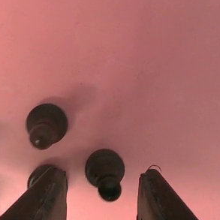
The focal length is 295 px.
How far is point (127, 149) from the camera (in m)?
0.119
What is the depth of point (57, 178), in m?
0.083
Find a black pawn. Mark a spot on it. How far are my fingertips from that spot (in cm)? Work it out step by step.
Where the fingertips would meet: pixel (105, 185), depth ≈ 9.5 cm
Black pawn: pixel (106, 173), depth ≈ 10.6 cm
Ahead = object depth − fingertip depth = 10.6 − 9.5 = 1.1 cm
Right of the fingertips ≈ 0.0 cm
Down from the fingertips ≈ -0.1 cm
Straight-line distance = √(ahead² + right² + down²) = √(1.1² + 0.0² + (-0.1)²) = 1.1 cm
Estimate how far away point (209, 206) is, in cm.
12.4
